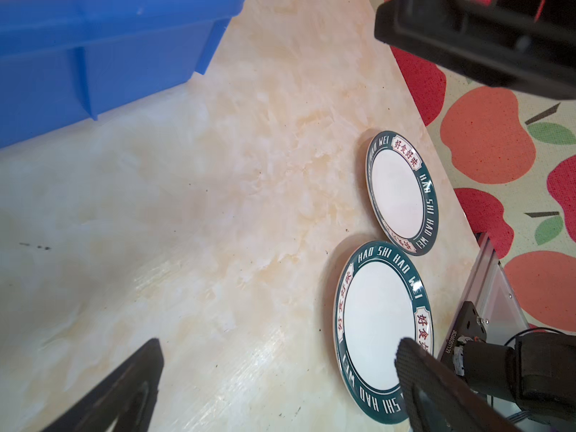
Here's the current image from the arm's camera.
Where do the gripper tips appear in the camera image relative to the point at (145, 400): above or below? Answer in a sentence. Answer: In the camera image, the gripper tips are above the point at (145, 400).
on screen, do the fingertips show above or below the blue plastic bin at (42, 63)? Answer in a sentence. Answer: In the picture, the fingertips are below the blue plastic bin at (42, 63).
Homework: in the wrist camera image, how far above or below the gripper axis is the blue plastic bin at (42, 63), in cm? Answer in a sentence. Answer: That's 9.4 cm up, gripper frame.
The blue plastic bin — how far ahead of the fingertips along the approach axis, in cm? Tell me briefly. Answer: Approximately 6.5 cm.
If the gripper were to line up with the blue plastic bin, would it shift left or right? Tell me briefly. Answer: Hmm, left.
